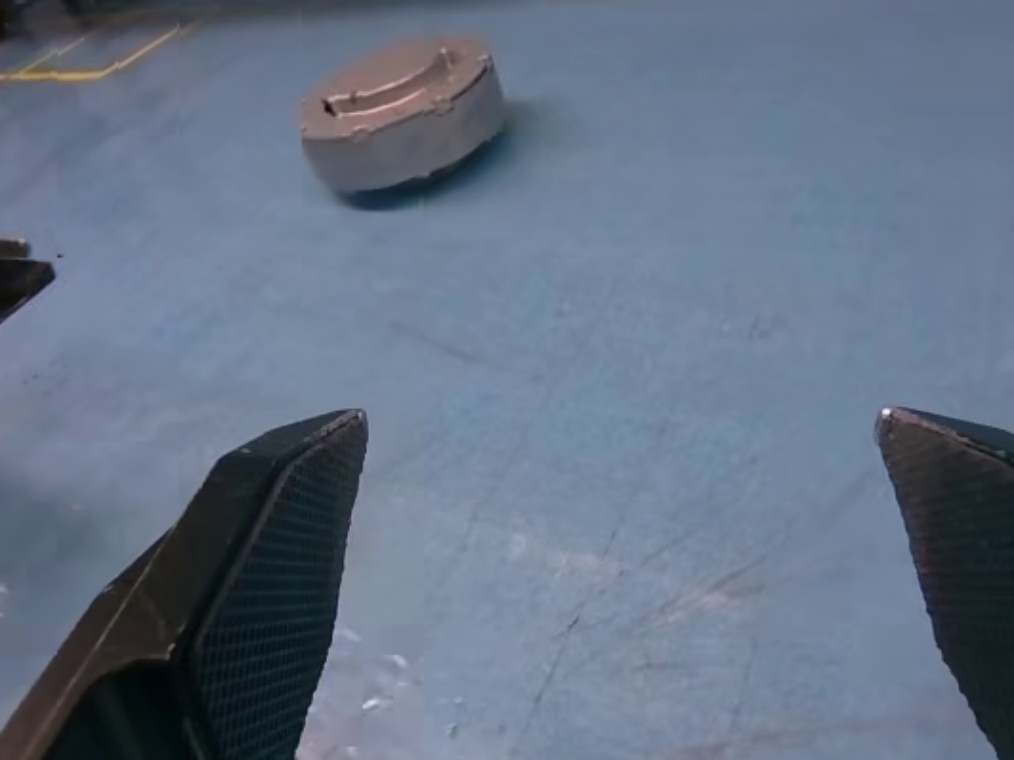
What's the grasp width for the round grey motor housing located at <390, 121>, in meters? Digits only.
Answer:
0.095
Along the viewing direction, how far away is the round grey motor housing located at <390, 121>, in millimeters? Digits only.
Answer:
332
